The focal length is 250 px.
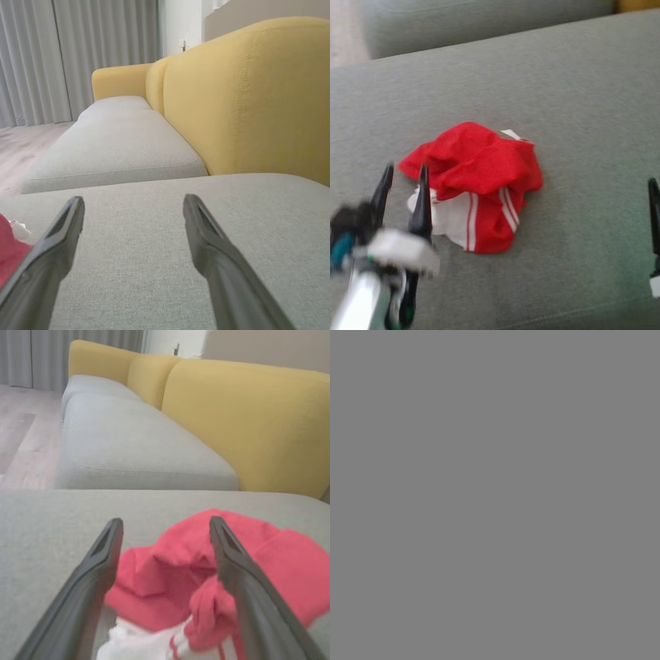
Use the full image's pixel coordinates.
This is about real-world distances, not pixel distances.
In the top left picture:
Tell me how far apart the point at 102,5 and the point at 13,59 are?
146.1 centimetres

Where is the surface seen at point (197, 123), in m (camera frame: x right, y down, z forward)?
(0.111, -0.145, 0.912)

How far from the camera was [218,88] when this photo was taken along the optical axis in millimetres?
702

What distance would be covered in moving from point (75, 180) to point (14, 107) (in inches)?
144.95

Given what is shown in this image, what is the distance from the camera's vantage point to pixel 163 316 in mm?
214

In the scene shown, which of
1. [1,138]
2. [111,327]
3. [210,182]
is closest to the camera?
[111,327]

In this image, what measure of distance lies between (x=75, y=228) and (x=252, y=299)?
6.2 cm

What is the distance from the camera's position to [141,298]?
230 millimetres

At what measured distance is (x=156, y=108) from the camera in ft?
6.242

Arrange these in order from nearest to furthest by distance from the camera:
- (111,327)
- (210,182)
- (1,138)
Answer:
(111,327) < (210,182) < (1,138)

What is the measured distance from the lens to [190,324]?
0.690 feet

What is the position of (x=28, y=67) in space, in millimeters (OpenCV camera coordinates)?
(-1981, -1425, 3430)

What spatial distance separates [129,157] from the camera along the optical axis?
0.735 meters

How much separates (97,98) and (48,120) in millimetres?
1306

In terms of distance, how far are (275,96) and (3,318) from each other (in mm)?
664

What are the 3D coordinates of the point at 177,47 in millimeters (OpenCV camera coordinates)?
(119, -1178, 2602)

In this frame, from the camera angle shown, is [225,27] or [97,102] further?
[97,102]

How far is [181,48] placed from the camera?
243.2 cm

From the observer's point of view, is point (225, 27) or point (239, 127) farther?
point (225, 27)

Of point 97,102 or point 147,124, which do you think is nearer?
point 147,124

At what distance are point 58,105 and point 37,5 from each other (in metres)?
1.319

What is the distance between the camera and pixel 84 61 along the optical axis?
3.569m

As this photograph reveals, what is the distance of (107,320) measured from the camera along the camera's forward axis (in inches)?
8.14
